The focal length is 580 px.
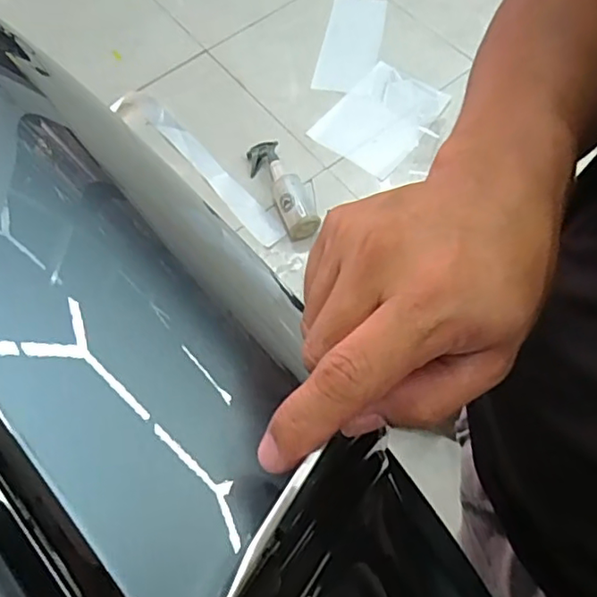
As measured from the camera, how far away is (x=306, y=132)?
162.7cm

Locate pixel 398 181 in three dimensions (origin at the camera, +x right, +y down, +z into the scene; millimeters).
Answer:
(281, -336, 1614)

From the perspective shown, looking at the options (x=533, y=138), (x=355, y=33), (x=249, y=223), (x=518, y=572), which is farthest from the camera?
(x=355, y=33)

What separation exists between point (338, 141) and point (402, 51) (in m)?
0.395

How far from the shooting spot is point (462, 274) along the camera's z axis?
7.45 inches

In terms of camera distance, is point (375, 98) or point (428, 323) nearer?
point (428, 323)

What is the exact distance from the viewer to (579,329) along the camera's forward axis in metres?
0.317

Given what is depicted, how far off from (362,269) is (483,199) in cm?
5.7

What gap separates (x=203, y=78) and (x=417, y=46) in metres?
0.684

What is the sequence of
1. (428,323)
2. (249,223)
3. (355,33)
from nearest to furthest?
1. (428,323)
2. (249,223)
3. (355,33)

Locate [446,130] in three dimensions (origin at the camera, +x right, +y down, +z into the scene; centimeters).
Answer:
(42.6, -49.1, 163.4)

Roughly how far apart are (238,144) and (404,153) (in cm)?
47.2

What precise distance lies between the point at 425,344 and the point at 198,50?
1.873m

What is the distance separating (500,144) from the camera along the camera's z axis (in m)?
0.243

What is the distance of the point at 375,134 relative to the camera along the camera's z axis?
1.642 metres

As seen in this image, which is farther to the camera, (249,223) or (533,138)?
(249,223)

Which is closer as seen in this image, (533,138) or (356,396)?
(356,396)

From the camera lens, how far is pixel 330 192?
1.579 metres

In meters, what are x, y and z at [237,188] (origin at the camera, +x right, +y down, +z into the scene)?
(-0.169, -0.313, 1.588)

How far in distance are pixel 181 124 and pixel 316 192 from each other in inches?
17.95

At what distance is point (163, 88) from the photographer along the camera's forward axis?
1.721 metres

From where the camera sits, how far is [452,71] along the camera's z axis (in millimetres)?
1712

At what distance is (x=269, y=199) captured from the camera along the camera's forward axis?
1569 millimetres
